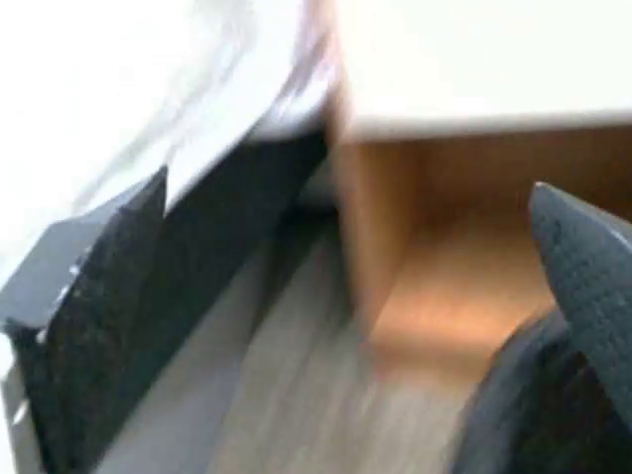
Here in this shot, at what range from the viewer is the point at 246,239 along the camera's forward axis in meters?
0.528

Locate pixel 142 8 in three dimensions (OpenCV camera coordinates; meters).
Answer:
(-0.097, -0.096, 0.264)

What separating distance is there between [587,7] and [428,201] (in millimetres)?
346

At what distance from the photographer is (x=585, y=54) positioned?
41.0 centimetres

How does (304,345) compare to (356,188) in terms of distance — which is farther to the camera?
(304,345)

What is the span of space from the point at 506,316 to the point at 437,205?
199 mm

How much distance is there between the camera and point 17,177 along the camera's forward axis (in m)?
0.240

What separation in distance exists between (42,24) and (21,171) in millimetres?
57

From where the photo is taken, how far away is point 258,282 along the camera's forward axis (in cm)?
77.0

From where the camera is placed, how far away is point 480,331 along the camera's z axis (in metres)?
0.562

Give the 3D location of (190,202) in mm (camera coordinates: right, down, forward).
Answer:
(-110, -23, 423)

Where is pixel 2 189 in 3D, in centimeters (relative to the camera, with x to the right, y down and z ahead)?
(-15.6, -1.8, 23.5)

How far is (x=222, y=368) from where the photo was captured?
2.054 feet

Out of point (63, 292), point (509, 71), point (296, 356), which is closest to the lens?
point (63, 292)

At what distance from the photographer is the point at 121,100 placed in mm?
278

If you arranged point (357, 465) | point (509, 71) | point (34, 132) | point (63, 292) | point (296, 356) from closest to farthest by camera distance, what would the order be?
point (63, 292) < point (34, 132) < point (509, 71) < point (357, 465) < point (296, 356)

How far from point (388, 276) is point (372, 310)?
0.040m

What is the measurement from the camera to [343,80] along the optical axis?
51.6 cm

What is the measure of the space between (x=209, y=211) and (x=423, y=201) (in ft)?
1.168

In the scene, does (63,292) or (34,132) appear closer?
(63,292)

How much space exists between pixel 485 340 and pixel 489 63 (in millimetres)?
236

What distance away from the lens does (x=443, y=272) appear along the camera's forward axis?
2.108 ft

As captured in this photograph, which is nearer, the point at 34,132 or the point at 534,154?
the point at 34,132
